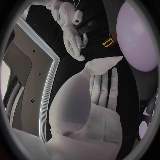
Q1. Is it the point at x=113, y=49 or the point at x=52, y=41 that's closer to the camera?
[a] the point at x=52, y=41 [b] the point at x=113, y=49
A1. [b]

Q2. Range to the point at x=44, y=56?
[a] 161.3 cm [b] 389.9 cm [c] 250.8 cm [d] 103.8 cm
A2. [d]

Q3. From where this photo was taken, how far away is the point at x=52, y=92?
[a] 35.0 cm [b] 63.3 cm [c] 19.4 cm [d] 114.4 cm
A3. [d]

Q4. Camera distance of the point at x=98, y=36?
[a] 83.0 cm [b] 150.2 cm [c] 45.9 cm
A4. [a]

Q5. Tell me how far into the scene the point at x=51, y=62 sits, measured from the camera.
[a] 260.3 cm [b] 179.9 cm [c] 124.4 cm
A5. [c]

